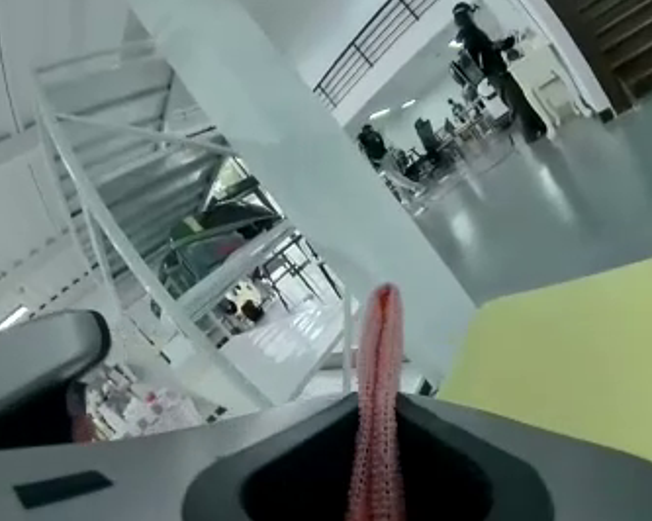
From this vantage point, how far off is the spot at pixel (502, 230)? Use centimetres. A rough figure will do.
149 centimetres

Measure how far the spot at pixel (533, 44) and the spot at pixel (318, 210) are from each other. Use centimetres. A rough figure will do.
261 centimetres

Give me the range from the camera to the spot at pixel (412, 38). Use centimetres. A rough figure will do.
483 centimetres

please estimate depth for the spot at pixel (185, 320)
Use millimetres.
742 millimetres

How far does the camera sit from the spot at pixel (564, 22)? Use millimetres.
1229 millimetres

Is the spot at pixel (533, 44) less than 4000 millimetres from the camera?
yes

